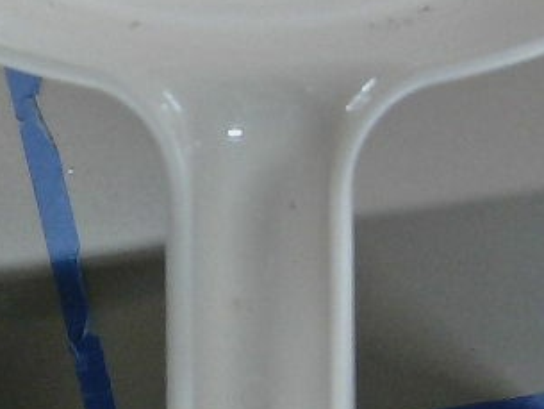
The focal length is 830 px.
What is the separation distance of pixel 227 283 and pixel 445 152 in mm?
126

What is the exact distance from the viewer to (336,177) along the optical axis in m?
0.143

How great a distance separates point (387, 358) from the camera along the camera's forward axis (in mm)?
267

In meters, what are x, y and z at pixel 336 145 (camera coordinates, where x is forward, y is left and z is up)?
(0.144, -0.011, 0.010)

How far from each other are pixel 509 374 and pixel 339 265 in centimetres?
15.2

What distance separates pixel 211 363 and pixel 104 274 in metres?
0.119

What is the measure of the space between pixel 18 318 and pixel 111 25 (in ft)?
0.360

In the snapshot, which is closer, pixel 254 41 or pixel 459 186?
pixel 254 41

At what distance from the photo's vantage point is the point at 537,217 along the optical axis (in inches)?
10.08

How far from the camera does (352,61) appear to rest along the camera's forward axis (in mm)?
174

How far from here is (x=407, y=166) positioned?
24.7cm

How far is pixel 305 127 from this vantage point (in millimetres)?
142

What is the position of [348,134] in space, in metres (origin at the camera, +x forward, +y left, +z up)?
(0.149, -0.013, 0.012)

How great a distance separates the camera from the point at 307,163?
0.463 ft

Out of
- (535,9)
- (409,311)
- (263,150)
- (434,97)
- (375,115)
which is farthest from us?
(409,311)

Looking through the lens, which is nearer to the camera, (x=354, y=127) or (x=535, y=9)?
(x=354, y=127)

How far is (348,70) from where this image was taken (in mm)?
170

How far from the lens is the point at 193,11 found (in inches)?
7.37

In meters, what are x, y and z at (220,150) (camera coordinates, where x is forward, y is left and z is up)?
(0.142, 0.009, 0.009)

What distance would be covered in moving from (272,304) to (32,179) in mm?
123

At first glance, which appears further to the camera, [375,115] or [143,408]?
[143,408]

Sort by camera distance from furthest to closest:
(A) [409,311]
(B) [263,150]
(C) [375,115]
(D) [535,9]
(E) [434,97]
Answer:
(A) [409,311] → (E) [434,97] → (D) [535,9] → (C) [375,115] → (B) [263,150]
